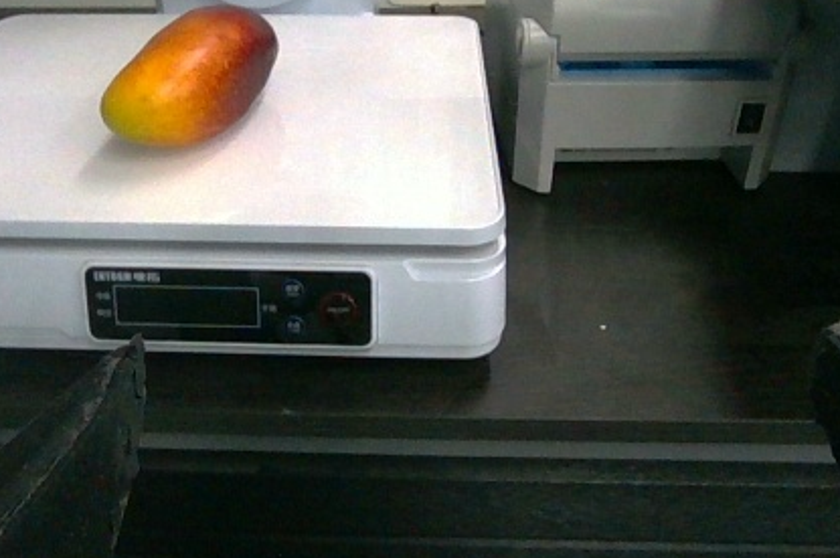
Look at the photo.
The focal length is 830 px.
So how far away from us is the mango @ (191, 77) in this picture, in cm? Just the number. 40.2
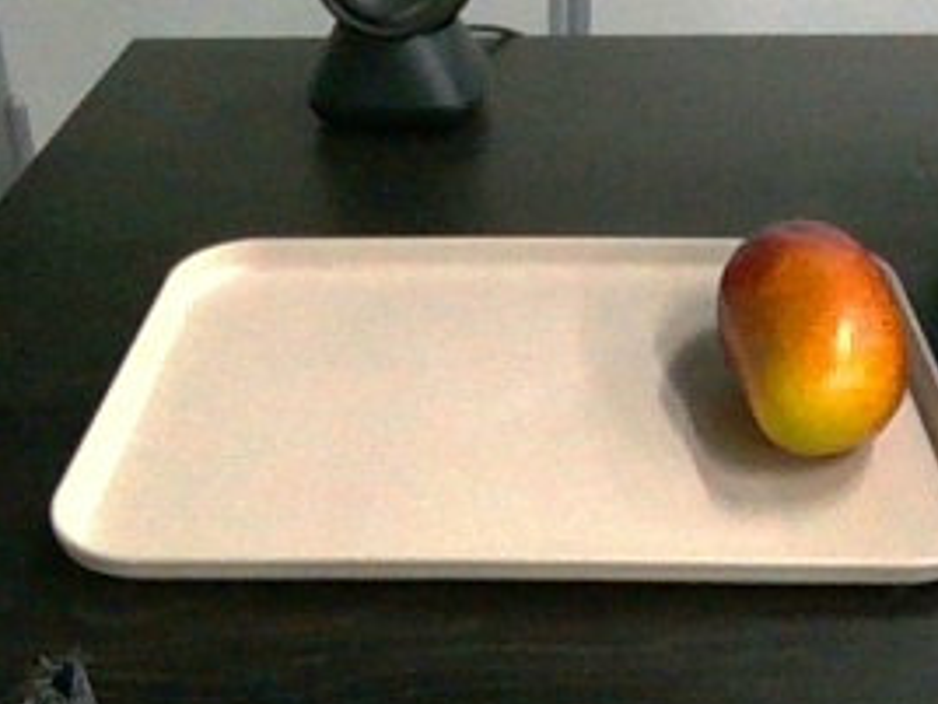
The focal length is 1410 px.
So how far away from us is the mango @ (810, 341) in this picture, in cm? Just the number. 46.3
